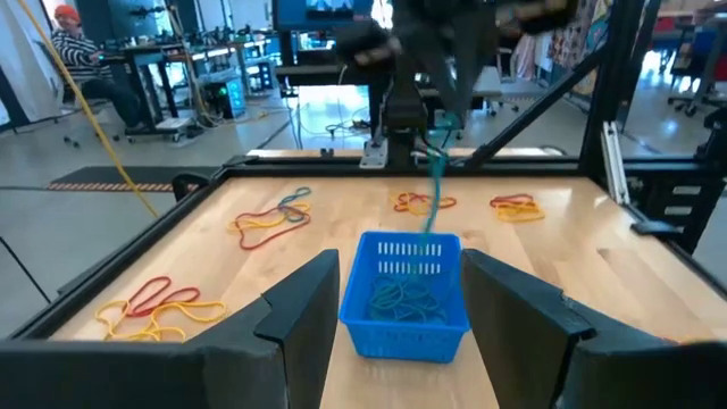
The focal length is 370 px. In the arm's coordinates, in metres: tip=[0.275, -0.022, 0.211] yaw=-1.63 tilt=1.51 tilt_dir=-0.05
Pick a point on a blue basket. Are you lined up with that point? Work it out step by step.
Blue basket: at (407, 297)
Spot straight below the gripper: below the image
Error right in the image ≈ 0.027 m
Error up in the image ≈ 0.249 m
Image right, in the arm's axes = (cos(yaw), sin(yaw)) = (cos(-1.63), sin(-1.63)) = (-0.059, -0.998)
Image up, in the arm's axes = (-sin(yaw), cos(yaw)) = (0.998, -0.059)
Move = error right · image right + error up · image up = 0.027 · (-0.059, -0.998) + 0.249 · (0.998, -0.059) = (0.247, -0.042) m
Goal = tip + move = (0.275, -0.022) + (0.247, -0.042) = (0.522, -0.064) m
Length of the move = √(0.247² + (-0.042)²) = 0.251 m
Lined up (within 0.02 m)? 0.251 ≥ 0.02, so no
